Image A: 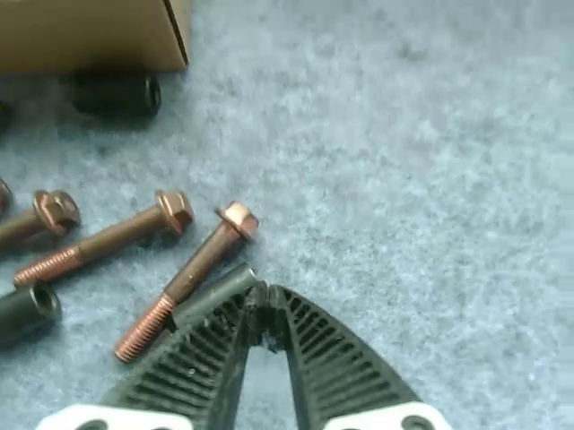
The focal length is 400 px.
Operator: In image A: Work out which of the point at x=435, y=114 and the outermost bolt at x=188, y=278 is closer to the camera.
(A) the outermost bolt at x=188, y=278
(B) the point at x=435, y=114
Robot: A
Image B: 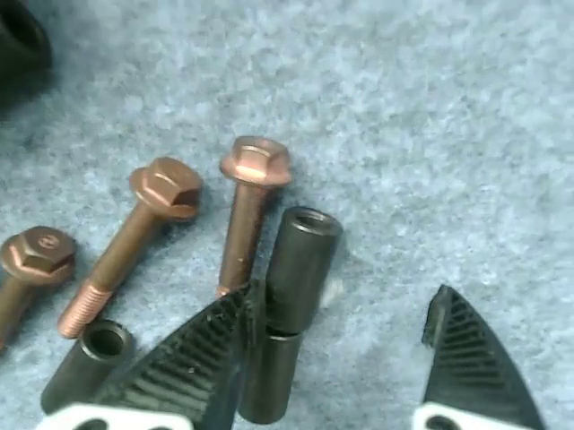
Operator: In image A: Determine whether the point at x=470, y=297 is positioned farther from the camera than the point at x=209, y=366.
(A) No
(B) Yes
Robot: B
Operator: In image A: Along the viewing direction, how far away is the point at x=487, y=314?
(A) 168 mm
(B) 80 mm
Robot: A
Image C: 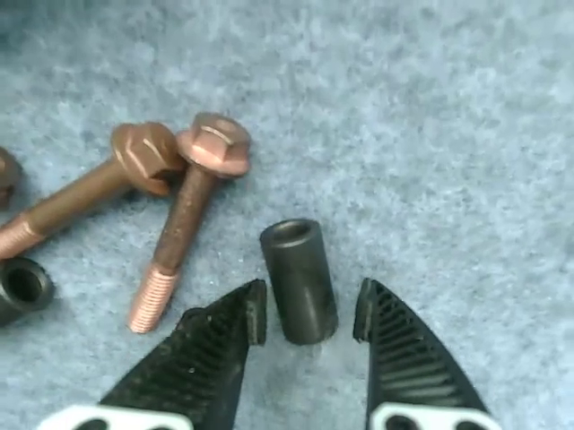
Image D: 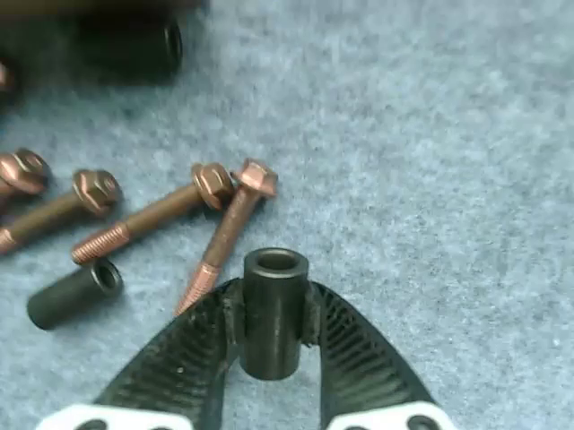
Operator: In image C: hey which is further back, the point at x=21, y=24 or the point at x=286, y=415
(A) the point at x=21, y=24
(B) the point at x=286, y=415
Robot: B
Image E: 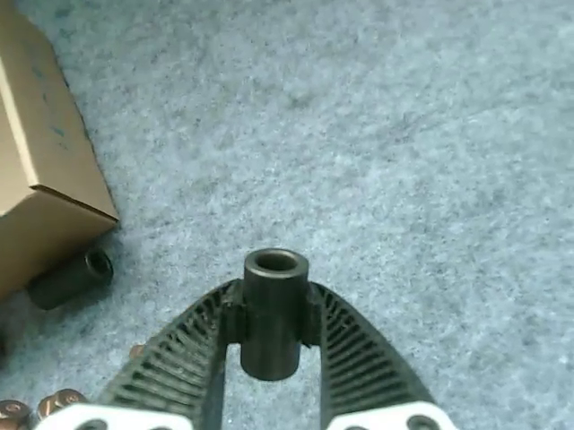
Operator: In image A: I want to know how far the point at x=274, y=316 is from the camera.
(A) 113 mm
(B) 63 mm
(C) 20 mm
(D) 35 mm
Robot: A
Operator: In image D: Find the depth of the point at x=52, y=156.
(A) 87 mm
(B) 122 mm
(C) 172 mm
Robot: C
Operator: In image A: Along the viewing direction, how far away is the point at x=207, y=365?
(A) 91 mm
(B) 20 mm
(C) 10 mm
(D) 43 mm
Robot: A
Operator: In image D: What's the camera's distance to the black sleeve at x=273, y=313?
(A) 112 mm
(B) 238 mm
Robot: A
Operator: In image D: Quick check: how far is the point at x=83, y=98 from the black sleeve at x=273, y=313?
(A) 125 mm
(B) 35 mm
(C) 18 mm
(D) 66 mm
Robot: A
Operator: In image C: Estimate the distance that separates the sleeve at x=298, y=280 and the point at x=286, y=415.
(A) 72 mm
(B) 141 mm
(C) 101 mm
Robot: A
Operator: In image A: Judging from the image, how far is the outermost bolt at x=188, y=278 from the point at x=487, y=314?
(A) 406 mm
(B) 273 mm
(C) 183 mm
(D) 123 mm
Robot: D
